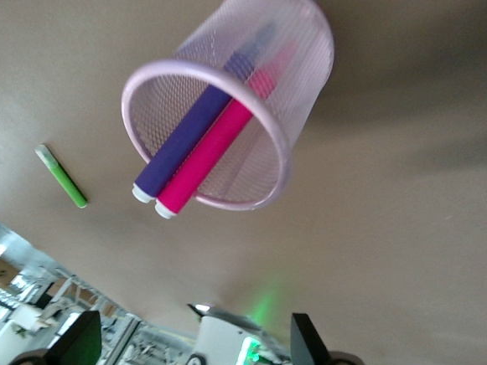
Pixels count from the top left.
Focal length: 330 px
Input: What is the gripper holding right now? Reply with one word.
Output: Nothing
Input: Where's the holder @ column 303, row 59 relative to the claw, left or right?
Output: right
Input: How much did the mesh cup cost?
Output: I can't tell its price from a photo.
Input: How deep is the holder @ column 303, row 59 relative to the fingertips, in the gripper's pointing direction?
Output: 7 millimetres
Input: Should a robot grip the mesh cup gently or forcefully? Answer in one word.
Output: Gently
